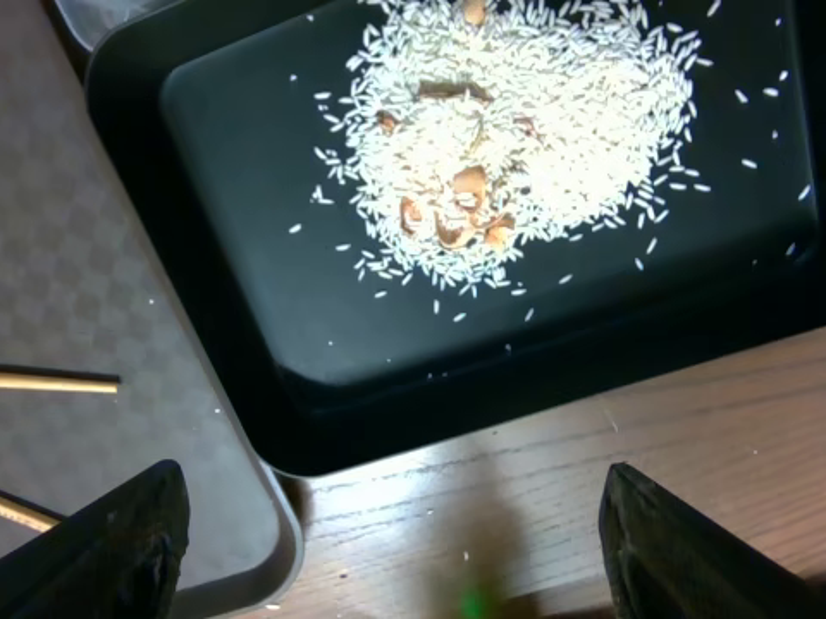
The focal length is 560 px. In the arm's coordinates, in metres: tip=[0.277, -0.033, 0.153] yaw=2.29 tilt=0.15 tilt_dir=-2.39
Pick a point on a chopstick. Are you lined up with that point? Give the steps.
Chopstick: at (4, 509)
Spot straight below the gripper: (391, 285)
Error right in the picture ≈ -0.207 m
Error up in the picture ≈ -0.126 m
Picture right, in the arm's axes = (cos(yaw), sin(yaw)) = (cos(2.29), sin(2.29)) = (-0.659, 0.752)
Picture up, in the arm's axes = (-sin(yaw), cos(yaw)) = (-0.752, -0.659)
Move = error right · picture right + error up · picture up = -0.207 · (-0.659, 0.752) + (-0.126) · (-0.752, -0.659) = (0.231, -0.073) m
New position = tip + move = (0.277, -0.033) + (0.231, -0.073) = (0.508, -0.106) m
Length of the move = √(0.231² + (-0.073)²) = 0.242 m
Lined up (within 0.02 m)? 0.242 ≥ 0.02, so no
